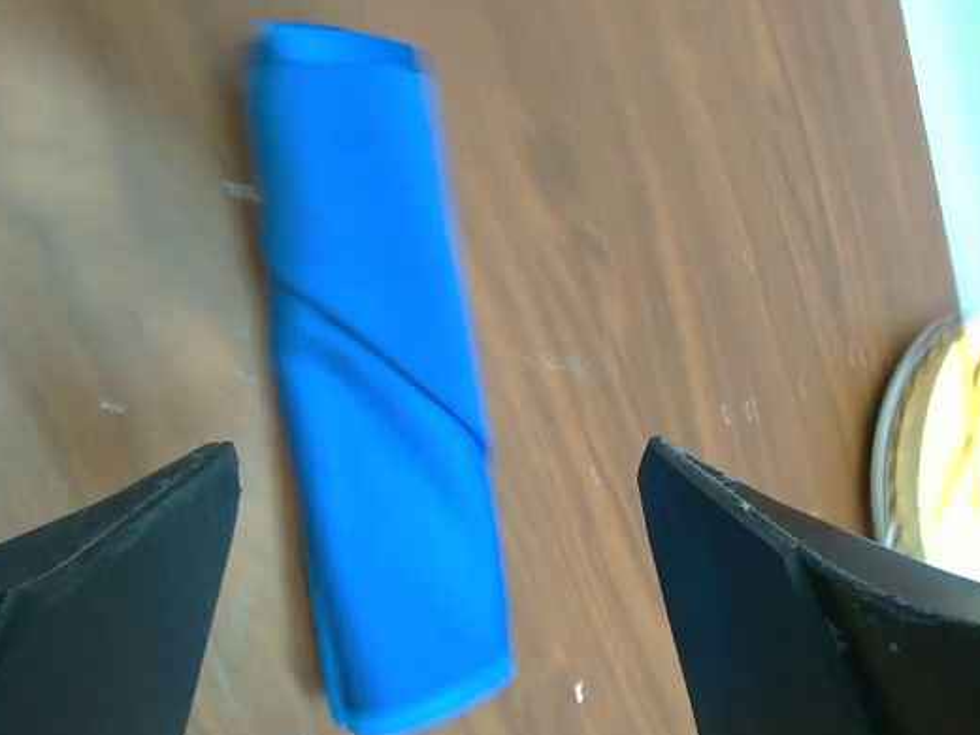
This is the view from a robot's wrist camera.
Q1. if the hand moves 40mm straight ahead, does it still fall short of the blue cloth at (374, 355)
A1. Yes.

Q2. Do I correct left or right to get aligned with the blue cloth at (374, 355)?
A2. I'm going with left.

